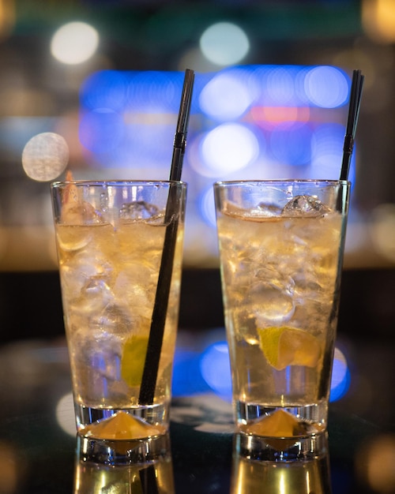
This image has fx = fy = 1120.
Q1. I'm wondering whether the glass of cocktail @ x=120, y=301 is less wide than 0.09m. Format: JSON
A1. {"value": true}

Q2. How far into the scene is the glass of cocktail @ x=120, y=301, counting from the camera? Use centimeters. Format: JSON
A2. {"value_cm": 64.9}

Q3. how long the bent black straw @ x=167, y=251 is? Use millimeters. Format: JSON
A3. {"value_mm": 196}

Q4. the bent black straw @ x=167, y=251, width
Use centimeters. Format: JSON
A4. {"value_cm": 0.6}

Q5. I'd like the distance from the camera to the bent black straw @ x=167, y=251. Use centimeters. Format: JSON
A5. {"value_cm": 65.3}

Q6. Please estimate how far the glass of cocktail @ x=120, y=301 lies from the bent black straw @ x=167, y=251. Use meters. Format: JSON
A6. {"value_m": 0.040}

